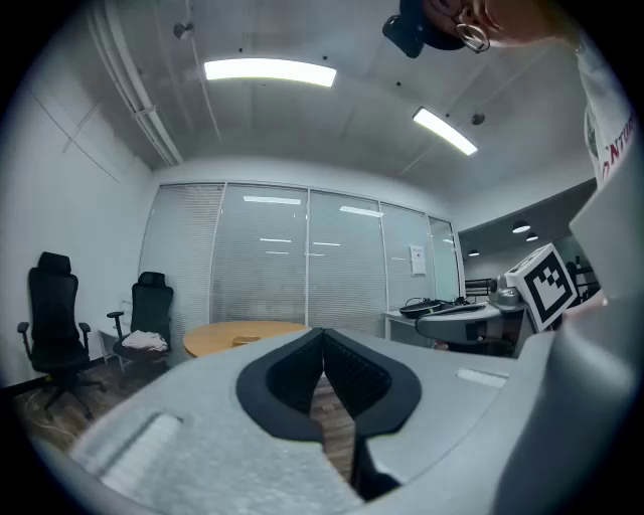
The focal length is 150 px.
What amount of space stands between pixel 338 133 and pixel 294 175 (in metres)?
1.299

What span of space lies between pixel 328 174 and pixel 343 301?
5.998ft

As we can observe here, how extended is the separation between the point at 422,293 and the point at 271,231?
2.429 m

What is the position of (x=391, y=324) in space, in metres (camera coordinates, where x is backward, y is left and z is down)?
(-1.841, -0.942, 0.938)

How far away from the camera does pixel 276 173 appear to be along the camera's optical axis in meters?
1.933

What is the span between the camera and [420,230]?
94.26 inches

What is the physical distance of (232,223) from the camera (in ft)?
5.461

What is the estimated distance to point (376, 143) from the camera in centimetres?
243.0

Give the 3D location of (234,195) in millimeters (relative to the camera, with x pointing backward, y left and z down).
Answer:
(-1731, 1122, -768)

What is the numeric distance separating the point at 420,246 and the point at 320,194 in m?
1.849

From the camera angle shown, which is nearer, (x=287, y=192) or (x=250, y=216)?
(x=250, y=216)

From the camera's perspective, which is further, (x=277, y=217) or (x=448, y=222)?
(x=448, y=222)

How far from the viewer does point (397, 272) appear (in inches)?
82.50

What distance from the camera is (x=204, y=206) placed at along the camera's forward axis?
5.258ft

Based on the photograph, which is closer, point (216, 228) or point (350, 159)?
point (216, 228)

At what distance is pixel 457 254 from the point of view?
262.1 cm

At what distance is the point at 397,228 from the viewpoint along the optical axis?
88.72 inches

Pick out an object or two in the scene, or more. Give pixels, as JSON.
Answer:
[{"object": "container", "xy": [245, 341]}]
